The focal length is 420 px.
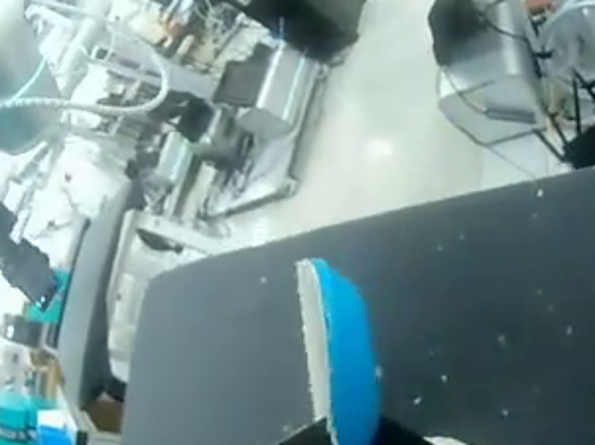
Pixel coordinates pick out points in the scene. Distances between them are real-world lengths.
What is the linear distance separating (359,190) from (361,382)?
136.3cm

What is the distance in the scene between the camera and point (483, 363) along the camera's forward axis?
0.551 ft

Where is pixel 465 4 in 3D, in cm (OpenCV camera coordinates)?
(36.6, -51.4, 81.0)

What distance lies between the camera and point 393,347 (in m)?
0.21

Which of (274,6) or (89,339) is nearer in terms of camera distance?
(89,339)

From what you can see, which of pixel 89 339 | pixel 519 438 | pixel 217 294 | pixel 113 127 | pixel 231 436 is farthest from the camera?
pixel 113 127

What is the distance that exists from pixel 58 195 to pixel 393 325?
13.191ft

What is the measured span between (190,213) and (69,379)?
5.341 ft

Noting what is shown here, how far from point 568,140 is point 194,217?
2211 millimetres

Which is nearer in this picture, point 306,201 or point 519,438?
point 519,438

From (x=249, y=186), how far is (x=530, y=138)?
137.3 centimetres

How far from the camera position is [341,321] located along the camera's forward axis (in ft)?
0.33

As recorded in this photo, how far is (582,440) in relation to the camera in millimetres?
117

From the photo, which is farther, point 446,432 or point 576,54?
point 576,54

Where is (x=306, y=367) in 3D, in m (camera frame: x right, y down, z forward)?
(0.005, 0.095, 0.263)

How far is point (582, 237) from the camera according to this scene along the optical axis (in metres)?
0.15

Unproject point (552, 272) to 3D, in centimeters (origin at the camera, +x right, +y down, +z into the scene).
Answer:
(11.2, 2.0, 15.8)

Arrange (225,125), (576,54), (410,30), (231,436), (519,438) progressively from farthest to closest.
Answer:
(225,125) → (410,30) → (576,54) → (231,436) → (519,438)

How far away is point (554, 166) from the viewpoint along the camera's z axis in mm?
808

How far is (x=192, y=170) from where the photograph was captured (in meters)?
2.95

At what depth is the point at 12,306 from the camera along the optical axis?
348.3 cm

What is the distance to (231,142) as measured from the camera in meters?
2.17

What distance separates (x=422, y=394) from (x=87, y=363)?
113.4 centimetres
